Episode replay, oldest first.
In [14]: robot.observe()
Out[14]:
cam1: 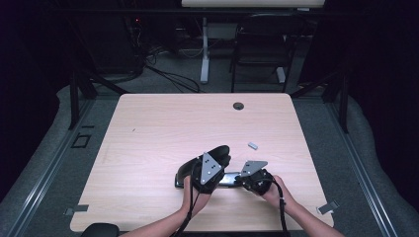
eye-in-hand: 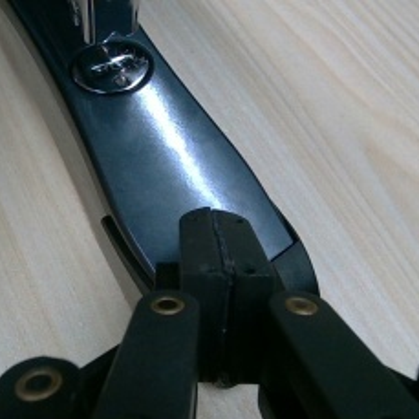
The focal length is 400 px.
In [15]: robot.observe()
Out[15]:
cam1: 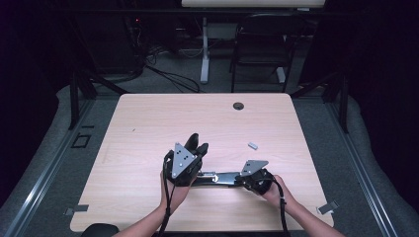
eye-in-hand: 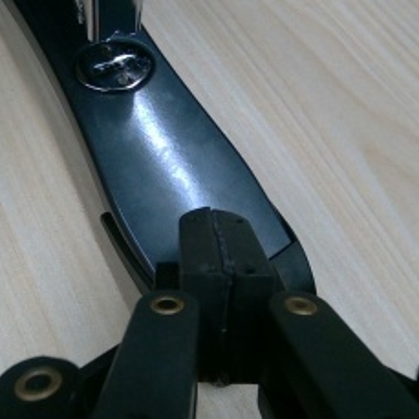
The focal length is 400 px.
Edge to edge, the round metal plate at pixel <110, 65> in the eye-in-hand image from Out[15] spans 2.6 centimetres.
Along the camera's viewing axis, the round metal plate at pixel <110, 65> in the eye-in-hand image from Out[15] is 13.6 centimetres out.
